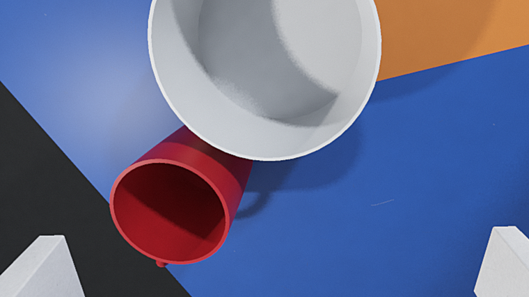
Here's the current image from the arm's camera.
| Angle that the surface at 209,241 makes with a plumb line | 1 degree |
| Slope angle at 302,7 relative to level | 0 degrees |
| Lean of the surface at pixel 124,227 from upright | 2 degrees |
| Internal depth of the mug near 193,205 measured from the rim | 11.2 cm |
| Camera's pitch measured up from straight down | 24 degrees |
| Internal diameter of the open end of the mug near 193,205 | 8.9 cm |
